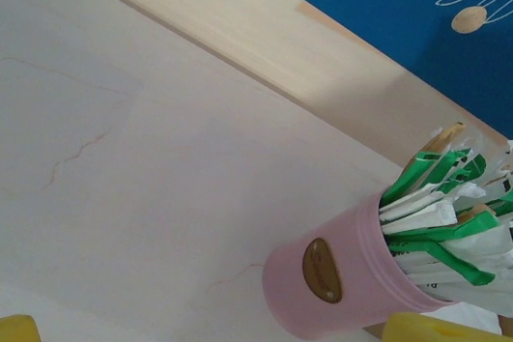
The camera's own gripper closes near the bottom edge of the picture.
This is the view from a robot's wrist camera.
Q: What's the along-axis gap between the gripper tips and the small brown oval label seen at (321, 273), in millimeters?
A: 199
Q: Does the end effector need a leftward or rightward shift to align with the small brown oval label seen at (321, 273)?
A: right
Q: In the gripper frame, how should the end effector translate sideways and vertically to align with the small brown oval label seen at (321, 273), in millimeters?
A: right 99 / down 136
